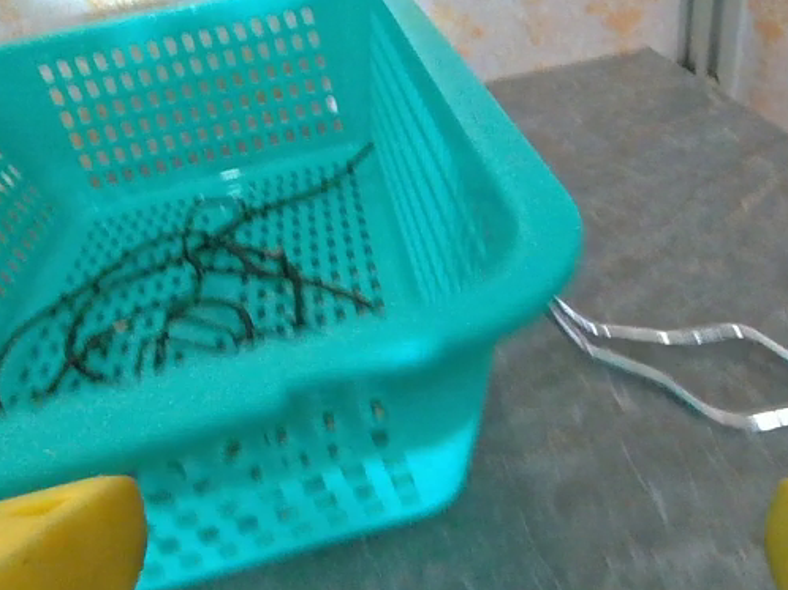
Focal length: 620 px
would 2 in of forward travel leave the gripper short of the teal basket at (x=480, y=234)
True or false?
true
